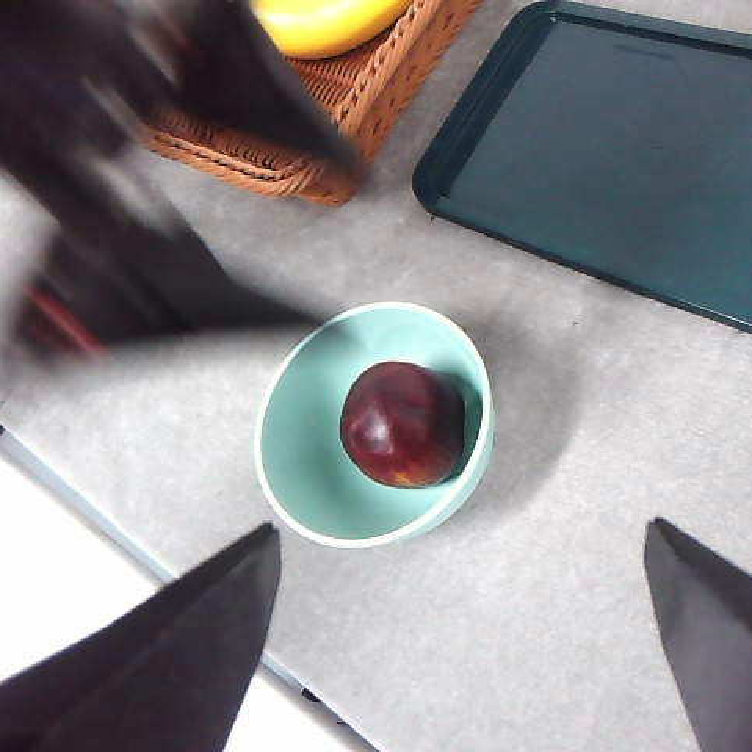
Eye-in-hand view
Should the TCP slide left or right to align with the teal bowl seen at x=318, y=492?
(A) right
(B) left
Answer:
(B) left
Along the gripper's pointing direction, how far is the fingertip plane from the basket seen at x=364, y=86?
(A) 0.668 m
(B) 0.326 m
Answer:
(B) 0.326 m
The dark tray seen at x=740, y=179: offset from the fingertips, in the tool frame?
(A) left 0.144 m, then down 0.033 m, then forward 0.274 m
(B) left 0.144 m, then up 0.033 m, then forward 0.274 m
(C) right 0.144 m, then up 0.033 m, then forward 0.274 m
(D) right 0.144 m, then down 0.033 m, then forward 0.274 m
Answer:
(C) right 0.144 m, then up 0.033 m, then forward 0.274 m
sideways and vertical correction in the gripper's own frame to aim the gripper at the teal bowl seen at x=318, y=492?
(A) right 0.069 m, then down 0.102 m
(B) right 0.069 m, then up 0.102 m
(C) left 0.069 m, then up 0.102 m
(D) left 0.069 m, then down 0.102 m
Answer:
(D) left 0.069 m, then down 0.102 m
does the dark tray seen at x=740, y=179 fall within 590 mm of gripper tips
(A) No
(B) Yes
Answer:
(B) Yes
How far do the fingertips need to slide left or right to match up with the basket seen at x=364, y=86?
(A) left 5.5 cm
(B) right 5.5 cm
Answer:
(A) left 5.5 cm
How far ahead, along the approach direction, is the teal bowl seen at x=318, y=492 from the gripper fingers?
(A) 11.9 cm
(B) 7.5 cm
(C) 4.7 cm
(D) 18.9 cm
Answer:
(D) 18.9 cm
